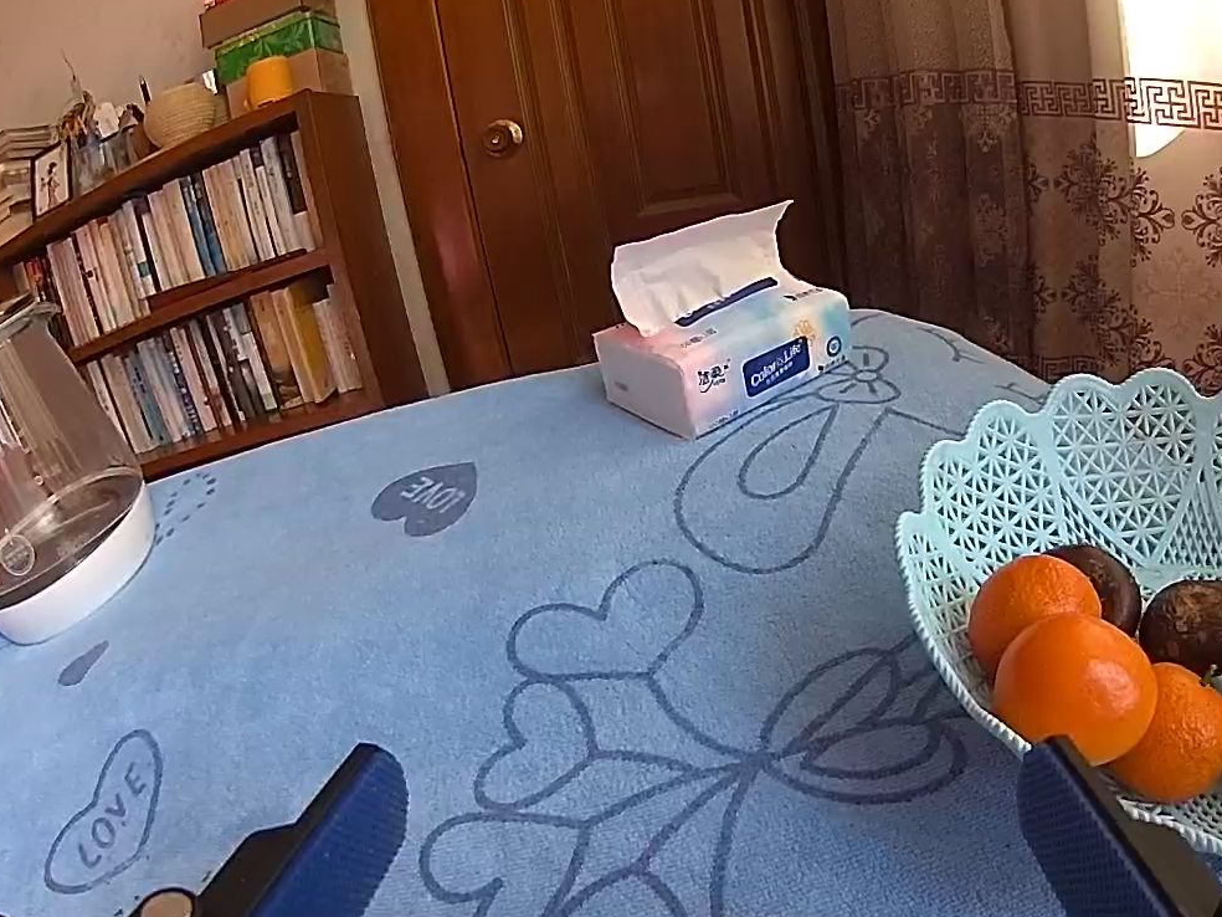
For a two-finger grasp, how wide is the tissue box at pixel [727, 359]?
0.129 m
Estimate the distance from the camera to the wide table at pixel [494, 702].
0.252 m
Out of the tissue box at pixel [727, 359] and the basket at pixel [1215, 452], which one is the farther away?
The tissue box
